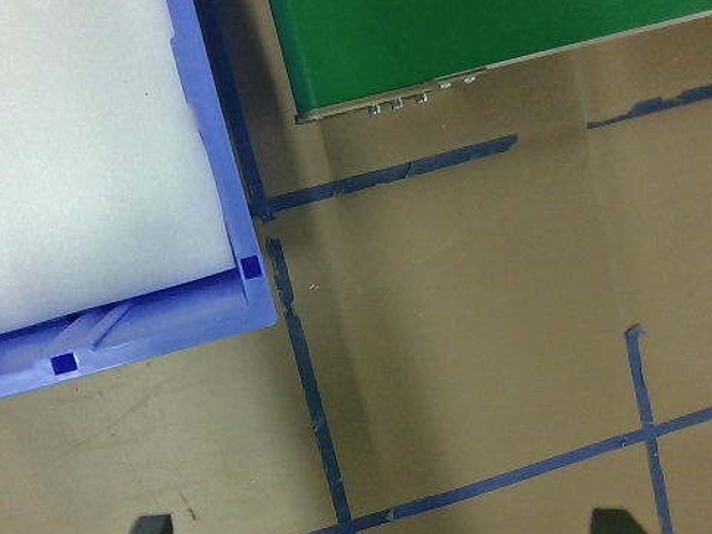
- Looking at this photo, what's the depth of point [328, 150]? A rough figure will do. Tell me briefly.
- Close to 46 centimetres.
- the depth at point [140, 225]? A rough figure will do. Tell me briefly.
- Roughly 41 centimetres.
- I'd like the distance from the camera to point [336, 33]. A rough figure will do. Tell me briefly.
- Estimated at 38 centimetres.
- What is the direct line distance between point [140, 225] and point [633, 176]? A rough figure will do. Tell me briefly.
- Roughly 34 centimetres in a straight line.
- Along the viewing direction, how far away is point [156, 433]? A rough figure will do. Tell me briefly.
- Maybe 46 centimetres.
- Which is more close to camera, point [75, 129] or point [633, 176]? Tell me briefly.
- Point [75, 129] is closest.
- Point [207, 357]: more than 90 centimetres from the lens or not? Write 1 for yes and 0 for no.
- 0
